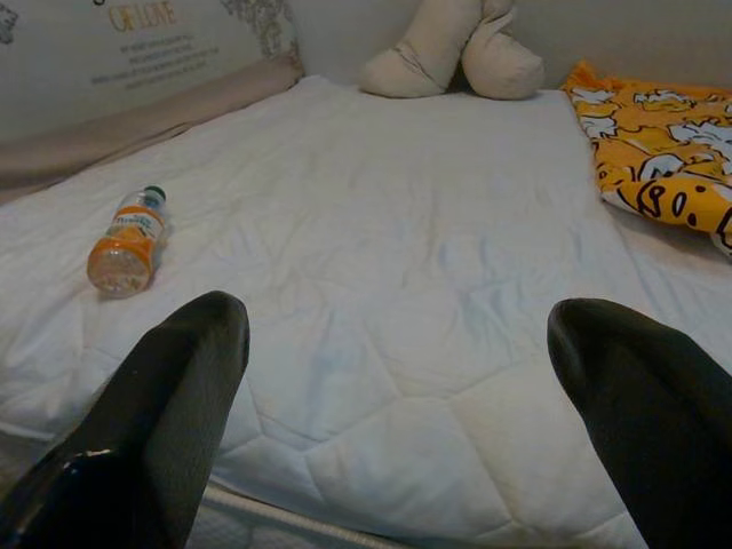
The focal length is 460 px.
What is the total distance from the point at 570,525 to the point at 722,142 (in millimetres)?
790

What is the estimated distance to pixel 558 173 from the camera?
727 mm

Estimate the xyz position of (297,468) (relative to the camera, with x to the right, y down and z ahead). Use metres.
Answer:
(-0.051, 0.145, 0.345)

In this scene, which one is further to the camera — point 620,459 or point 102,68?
point 102,68

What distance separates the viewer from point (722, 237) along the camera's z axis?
1.576ft

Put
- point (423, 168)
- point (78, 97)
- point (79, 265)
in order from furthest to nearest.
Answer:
point (78, 97), point (423, 168), point (79, 265)

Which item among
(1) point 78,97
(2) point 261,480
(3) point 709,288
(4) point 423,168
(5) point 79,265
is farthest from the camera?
(1) point 78,97

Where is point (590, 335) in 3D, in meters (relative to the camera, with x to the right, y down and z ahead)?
(0.042, 0.012, 0.086)

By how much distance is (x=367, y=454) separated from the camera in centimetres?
33.8

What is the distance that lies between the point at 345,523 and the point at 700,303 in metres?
0.38

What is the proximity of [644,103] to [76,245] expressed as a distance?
116.5 cm

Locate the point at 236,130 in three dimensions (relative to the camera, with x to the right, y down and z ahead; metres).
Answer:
(-0.281, -0.308, 0.989)

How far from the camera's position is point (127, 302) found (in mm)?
462

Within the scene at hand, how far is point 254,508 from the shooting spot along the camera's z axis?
360 millimetres

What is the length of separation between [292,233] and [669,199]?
439 millimetres

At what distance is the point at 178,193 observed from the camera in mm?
696

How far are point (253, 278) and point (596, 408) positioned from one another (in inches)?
17.35

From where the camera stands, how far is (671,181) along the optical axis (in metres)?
0.53

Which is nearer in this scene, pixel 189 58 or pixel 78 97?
pixel 78 97

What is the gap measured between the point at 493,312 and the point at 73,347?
393mm

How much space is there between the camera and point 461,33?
119.3 centimetres

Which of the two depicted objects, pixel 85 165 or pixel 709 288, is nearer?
pixel 709 288

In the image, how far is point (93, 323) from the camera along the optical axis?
1.462ft
